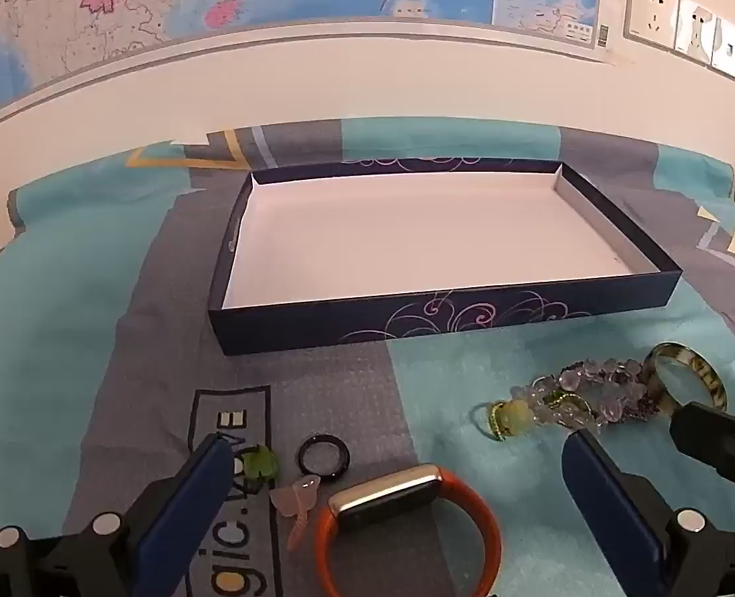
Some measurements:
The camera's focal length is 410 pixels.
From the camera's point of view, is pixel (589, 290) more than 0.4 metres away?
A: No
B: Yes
A
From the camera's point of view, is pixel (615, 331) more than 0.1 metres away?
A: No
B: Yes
B
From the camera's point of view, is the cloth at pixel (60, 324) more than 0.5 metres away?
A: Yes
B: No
B
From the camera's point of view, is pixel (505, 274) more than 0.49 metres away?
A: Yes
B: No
B
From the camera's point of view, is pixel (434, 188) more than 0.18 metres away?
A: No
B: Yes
B
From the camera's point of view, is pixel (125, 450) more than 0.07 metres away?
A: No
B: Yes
B
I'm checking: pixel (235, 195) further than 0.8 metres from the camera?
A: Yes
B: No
B
